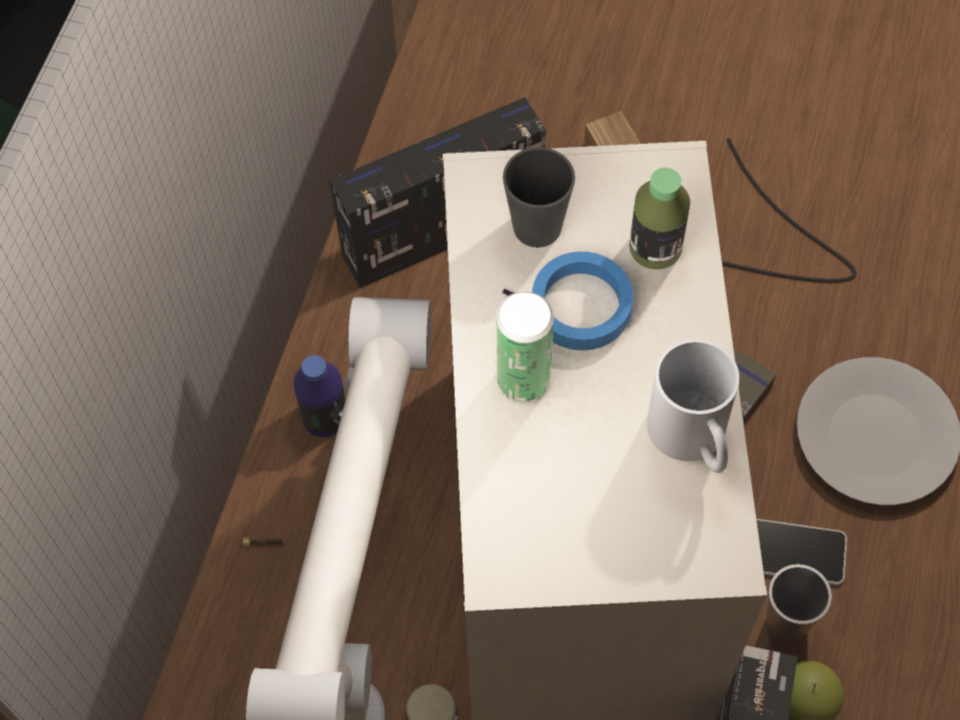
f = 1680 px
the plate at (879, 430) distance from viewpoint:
7.2 feet
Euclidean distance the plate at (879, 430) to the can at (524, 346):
2.6 feet
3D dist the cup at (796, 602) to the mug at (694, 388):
1.7 feet
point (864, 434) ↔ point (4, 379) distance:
3.5 feet
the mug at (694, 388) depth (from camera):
5.4 feet
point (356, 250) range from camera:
7.2 feet
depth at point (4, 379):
5.9 feet
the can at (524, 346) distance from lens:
5.1 feet
